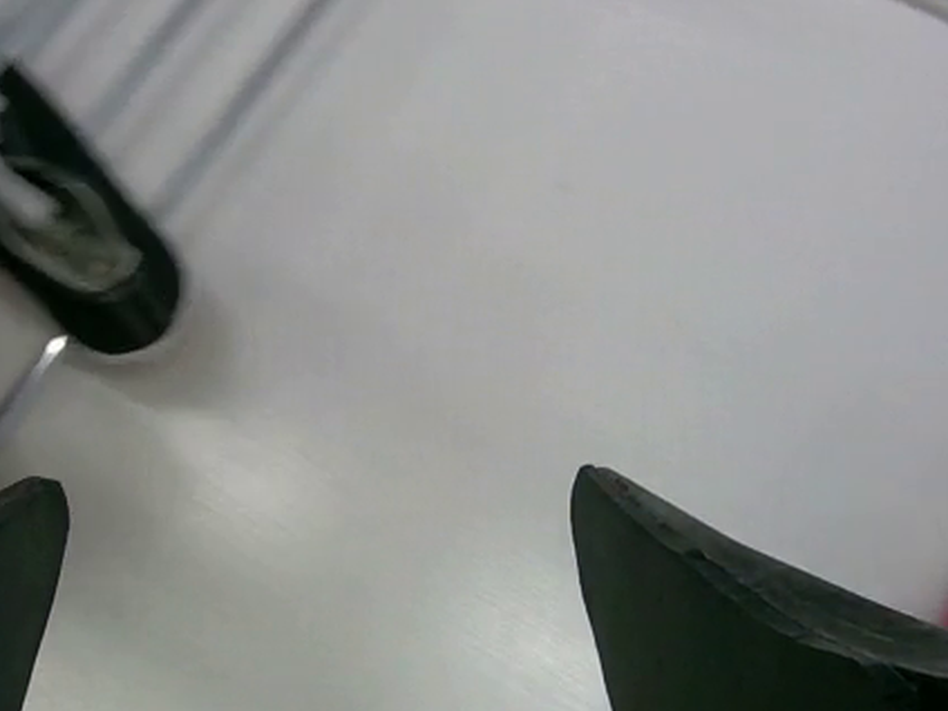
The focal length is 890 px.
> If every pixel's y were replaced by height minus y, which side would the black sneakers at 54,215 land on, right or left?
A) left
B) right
A
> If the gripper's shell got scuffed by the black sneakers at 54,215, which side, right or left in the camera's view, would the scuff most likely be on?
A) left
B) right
A
